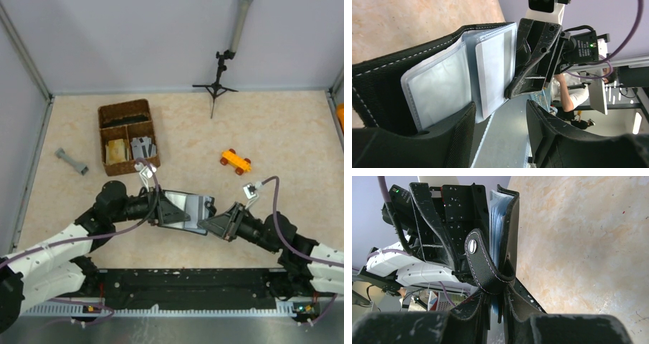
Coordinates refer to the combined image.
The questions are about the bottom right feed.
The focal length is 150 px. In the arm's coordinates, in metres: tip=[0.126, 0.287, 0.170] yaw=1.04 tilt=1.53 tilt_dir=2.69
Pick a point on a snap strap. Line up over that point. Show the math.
Snap strap: at (472, 246)
Going straight down, the gripper lands at: (601, 304)
Error right in the image ≈ 0.034 m (measured in the arm's xy plane; from this camera angle, the point appears left of the landing spot)
Error up in the image ≈ 0.005 m
Image right, in the arm's axes = (cos(yaw), sin(yaw)) = (cos(1.04), sin(1.04)) = (0.506, 0.862)
Image up, in the arm's axes = (-sin(yaw), cos(yaw)) = (-0.862, 0.506)
Move = error right × image right + error up × image up = 0.034 × (0.506, 0.862) + 0.005 × (-0.862, 0.506) = (0.013, 0.032) m
New position = tip + move = (0.126, 0.287) + (0.013, 0.032) = (0.139, 0.319) m
Length of the move = √(0.013² + 0.032²) = 0.035 m
Lined up already (within 0.02 m)? 0.035 ≥ 0.02, so no
